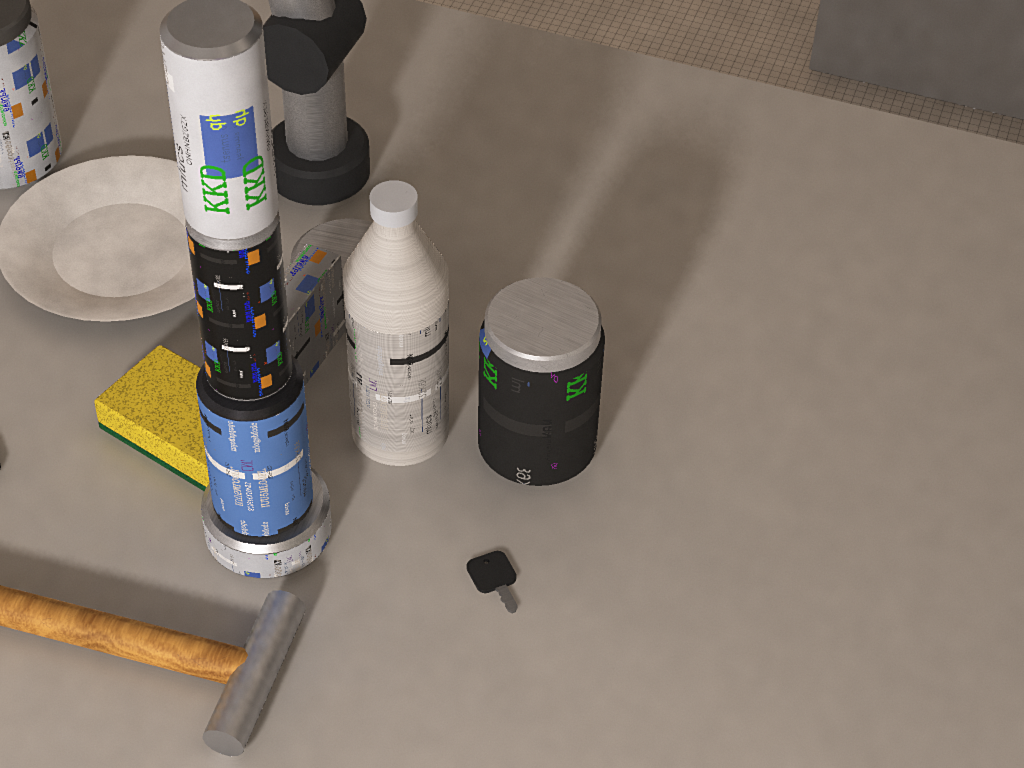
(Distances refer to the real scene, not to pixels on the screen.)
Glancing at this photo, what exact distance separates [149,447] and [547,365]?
29.3 centimetres

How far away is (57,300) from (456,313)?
0.295 m

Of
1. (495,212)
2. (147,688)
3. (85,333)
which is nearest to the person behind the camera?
(147,688)

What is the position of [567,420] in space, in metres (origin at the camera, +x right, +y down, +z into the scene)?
(0.037, 0.024, 1.307)

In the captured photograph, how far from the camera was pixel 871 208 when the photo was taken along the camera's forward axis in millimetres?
1560

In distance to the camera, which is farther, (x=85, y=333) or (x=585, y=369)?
(x=85, y=333)

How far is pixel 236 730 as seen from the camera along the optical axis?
119.1 centimetres

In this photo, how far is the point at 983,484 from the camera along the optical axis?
136.8 centimetres

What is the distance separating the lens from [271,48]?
4.752 ft

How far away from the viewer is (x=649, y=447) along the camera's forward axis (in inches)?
54.51

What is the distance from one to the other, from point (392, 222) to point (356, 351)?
0.113 meters

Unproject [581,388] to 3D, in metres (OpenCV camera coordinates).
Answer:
(0.046, 0.003, 1.291)

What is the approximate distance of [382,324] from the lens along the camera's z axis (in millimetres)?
1265

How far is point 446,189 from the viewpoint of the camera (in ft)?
5.132

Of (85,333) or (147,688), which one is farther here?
(85,333)

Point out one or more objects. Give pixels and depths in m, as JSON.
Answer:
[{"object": "key", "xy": [494, 576], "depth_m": 1.301}, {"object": "can", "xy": [220, 117], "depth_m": 1.026}]

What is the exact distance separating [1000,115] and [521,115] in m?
1.379

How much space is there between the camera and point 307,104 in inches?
58.66
